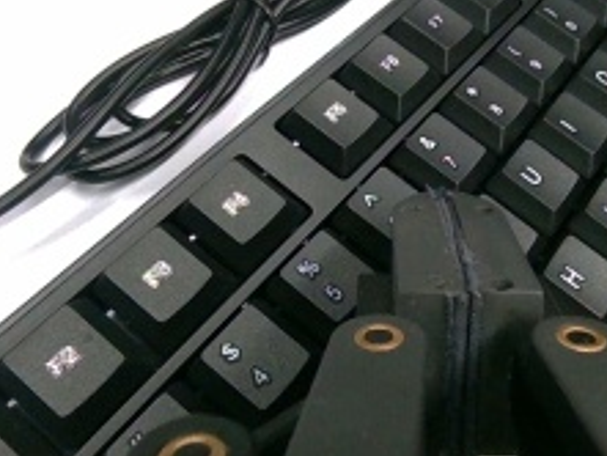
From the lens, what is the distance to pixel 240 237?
111 millimetres

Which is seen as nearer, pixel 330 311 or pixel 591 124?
pixel 330 311

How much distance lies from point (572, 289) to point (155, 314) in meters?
0.077

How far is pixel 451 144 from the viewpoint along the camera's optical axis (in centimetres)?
12.4

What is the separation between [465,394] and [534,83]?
0.087 metres

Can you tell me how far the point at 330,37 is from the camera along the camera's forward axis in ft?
0.542

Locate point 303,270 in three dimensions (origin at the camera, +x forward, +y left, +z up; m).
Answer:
(0.110, 0.000, -0.008)

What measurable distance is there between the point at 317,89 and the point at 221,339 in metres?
0.056

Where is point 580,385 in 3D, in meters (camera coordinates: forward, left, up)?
(0.058, -0.028, -0.016)

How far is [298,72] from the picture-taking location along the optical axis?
159 mm

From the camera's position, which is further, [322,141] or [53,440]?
[322,141]

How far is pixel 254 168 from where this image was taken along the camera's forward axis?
0.402 ft

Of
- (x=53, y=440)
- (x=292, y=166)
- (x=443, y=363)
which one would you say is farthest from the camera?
(x=292, y=166)

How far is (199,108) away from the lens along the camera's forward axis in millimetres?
142

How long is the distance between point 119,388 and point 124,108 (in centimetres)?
6.9

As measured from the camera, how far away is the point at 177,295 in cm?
10.6

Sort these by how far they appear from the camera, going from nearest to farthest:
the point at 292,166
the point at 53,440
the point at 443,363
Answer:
the point at 443,363
the point at 53,440
the point at 292,166

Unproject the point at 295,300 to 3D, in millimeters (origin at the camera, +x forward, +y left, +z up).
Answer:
(108, 1, -13)

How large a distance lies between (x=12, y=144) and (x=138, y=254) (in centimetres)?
5.7

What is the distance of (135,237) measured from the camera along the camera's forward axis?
11.3cm

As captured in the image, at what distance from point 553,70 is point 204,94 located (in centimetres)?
8.4

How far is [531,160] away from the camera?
0.124 m

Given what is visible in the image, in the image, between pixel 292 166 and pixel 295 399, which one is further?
pixel 292 166
